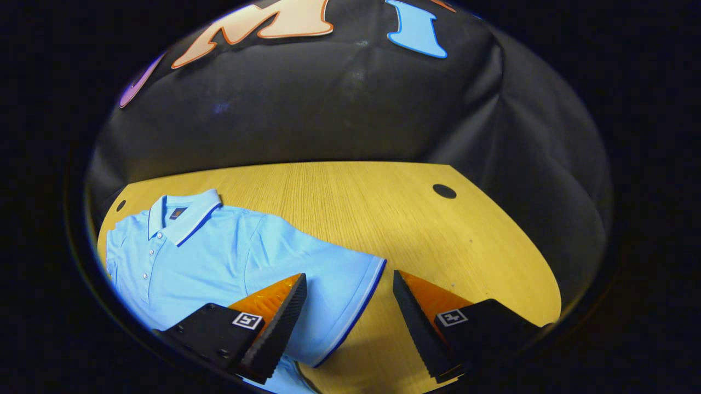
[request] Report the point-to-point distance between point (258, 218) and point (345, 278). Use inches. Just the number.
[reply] 5.2
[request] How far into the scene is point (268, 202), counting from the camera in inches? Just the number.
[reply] 8.9
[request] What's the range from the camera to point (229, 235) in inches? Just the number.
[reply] 6.6
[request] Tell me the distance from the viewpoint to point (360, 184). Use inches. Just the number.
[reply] 11.4
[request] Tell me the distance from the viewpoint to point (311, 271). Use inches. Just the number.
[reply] 5.9
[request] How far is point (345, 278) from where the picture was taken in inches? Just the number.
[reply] 5.7
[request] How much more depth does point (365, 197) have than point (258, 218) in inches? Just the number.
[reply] 2.5
